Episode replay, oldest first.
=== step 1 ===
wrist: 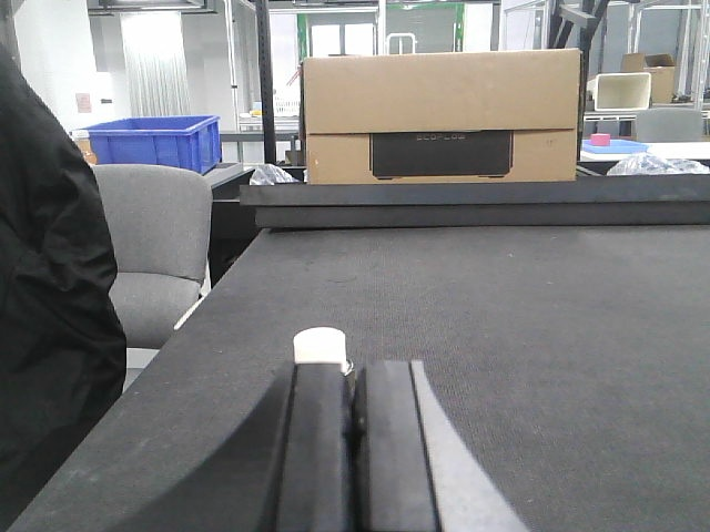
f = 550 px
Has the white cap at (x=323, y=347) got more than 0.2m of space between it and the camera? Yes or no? yes
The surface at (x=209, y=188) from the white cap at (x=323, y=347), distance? The distance separating the surface at (x=209, y=188) and the white cap at (x=323, y=347) is roughly 0.908m.
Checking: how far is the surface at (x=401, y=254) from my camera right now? The surface at (x=401, y=254) is at a depth of 0.819m.
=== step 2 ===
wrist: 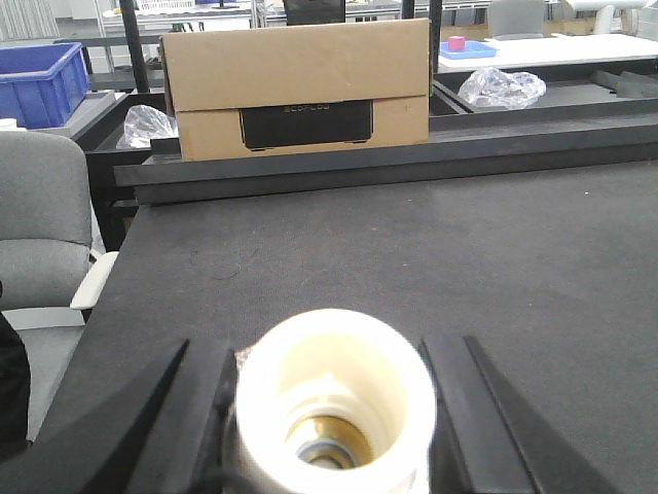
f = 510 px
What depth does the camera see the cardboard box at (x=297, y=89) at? Seen from the camera, the cardboard box at (x=297, y=89) lies at a depth of 0.901m.
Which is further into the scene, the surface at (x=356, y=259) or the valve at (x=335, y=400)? For the surface at (x=356, y=259) versus the valve at (x=335, y=400), the deeper object is the surface at (x=356, y=259).
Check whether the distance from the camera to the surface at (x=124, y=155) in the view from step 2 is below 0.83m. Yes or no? no
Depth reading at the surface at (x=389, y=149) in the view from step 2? The distance from the camera to the surface at (x=389, y=149) in the view from step 2 is 0.951m.
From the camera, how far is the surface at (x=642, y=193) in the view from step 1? The surface at (x=642, y=193) in the view from step 1 appears at a camera distance of 0.919m.
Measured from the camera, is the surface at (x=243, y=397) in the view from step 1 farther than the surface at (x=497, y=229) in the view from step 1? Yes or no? no
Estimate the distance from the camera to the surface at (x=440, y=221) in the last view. In camera coordinates, the surface at (x=440, y=221) in the last view has a depth of 0.851m.
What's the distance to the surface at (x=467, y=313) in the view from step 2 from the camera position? The distance between the camera and the surface at (x=467, y=313) in the view from step 2 comes out to 0.636m.
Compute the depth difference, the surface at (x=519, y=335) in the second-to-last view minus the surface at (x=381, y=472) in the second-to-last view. Along the depth axis, the surface at (x=519, y=335) in the second-to-last view lies beyond the surface at (x=381, y=472) in the second-to-last view by 0.466m.
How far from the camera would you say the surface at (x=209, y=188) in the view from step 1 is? The depth of the surface at (x=209, y=188) in the view from step 1 is 1.177m.
